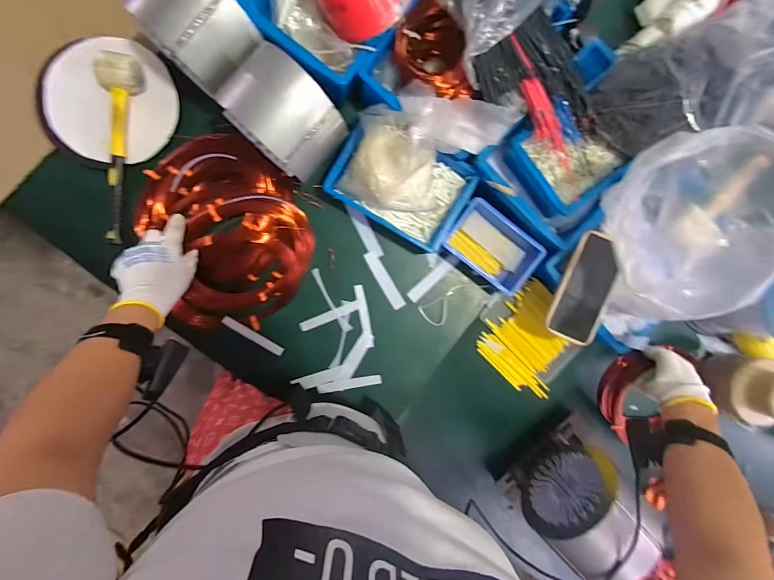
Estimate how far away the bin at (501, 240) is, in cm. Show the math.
Edge pixels: (458, 219), (530, 277)
Actual span across the line of sight ≈ 15.4 cm
Apparent span = √((530 − 458)² + (277 − 219)²) = 92 px
Focal length ≈ 350 px
Depth = focal length × actual span / apparent span = 350 × 15.4 / 92 = 58.6 cm
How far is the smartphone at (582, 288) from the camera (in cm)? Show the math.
Edge pixels: (605, 235), (564, 339)
Actual span across the line of sight ≈ 17.1 cm
Apparent span = √((605 − 564)² + (339 − 235)²) = 112 px
Depth = focal length × actual span / apparent span = 350 × 17.1 / 112 = 53.4 cm
